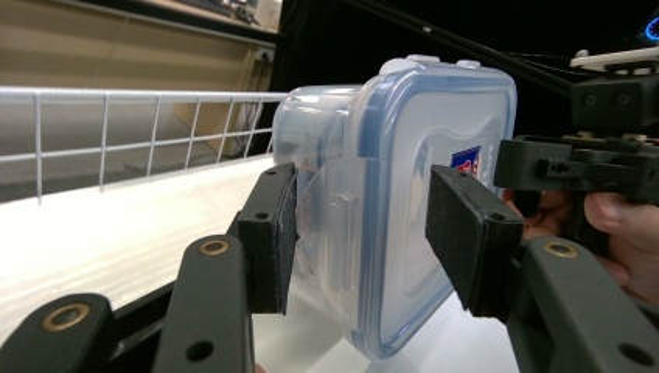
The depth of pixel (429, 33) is 112.2 centimeters.
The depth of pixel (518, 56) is 104.4 centimeters.
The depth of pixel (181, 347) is 4.9 centimeters.
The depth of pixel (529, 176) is 16.2 centimeters.
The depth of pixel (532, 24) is 101.9 centimeters.
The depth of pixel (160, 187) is 20.2 centimeters.
